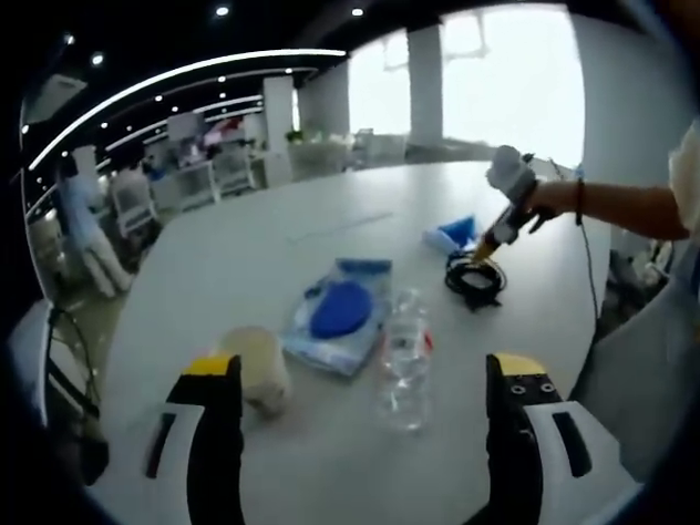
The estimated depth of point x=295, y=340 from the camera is 273 millimetres.
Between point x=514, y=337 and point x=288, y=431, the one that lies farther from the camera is point x=514, y=337.
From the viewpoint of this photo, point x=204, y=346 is 275 millimetres away.
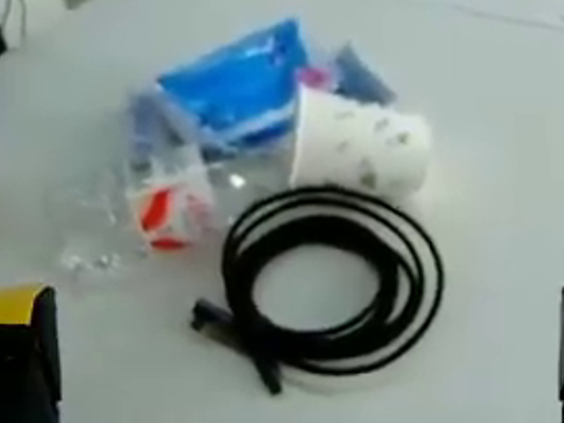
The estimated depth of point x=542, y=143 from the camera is 289 millimetres.
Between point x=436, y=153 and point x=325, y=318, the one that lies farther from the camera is point x=436, y=153.
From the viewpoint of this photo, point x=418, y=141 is 241 millimetres away.
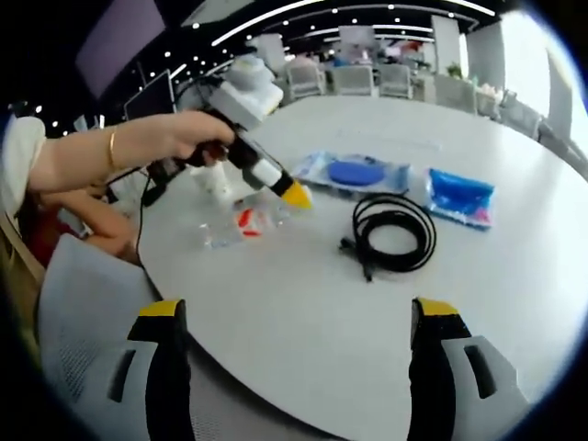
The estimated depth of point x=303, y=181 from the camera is 368 millimetres.
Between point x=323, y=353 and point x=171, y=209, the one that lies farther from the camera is point x=171, y=209.
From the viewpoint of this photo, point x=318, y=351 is 158 millimetres away.
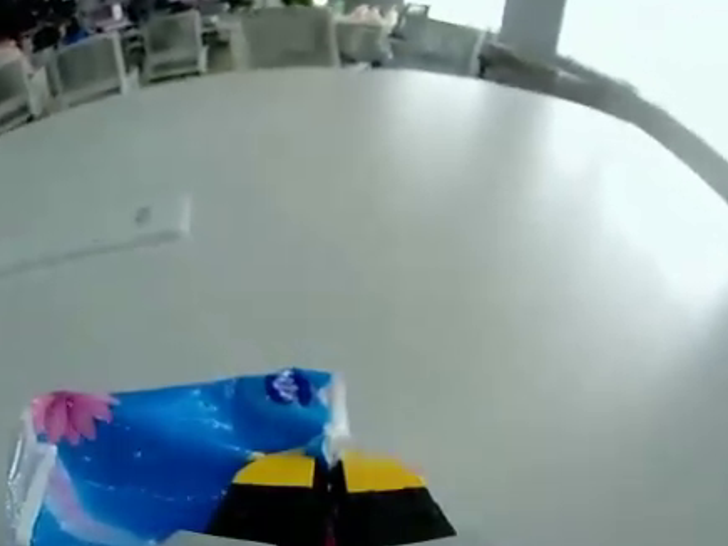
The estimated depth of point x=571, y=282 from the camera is 253 millimetres.
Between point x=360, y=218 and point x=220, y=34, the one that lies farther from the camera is point x=220, y=34.
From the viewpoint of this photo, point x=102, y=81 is 1424 millimetres away.
